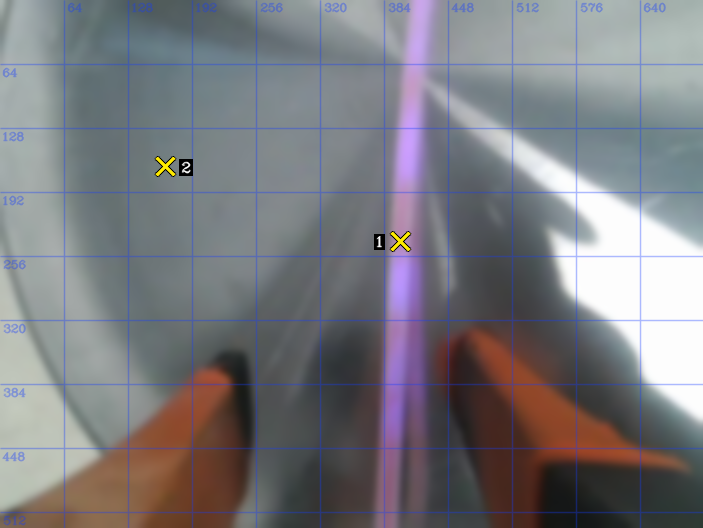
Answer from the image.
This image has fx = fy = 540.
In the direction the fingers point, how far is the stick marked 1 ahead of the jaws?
3.0 centimetres
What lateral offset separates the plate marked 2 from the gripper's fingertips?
5.5 centimetres left
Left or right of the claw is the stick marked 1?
right
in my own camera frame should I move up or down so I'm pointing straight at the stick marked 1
up
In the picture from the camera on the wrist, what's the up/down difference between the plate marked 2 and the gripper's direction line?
3.5 centimetres up
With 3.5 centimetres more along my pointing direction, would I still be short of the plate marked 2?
yep
